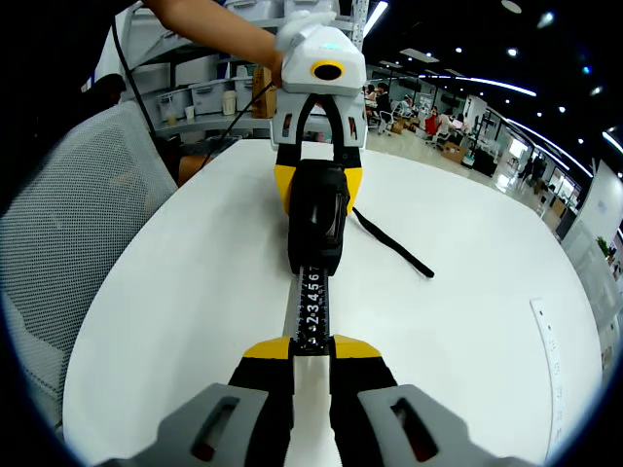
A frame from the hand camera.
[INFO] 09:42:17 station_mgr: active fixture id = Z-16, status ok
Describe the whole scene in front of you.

You are facing a tabletop where another gripper, with a person's arm reaching to it, holds a black object above the surface. Shelves with storage bins stand behind the table. Farther back is a large open workspace with people, boxes and ceiling lights.

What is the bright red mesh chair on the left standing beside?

The table, but the chair is grey.

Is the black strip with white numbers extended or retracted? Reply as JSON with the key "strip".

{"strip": "extended"}

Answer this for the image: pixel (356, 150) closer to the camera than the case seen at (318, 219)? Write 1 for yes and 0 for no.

0

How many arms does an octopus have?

An octopus has eight arms.

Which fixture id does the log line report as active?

The active fixture id is Z-16.

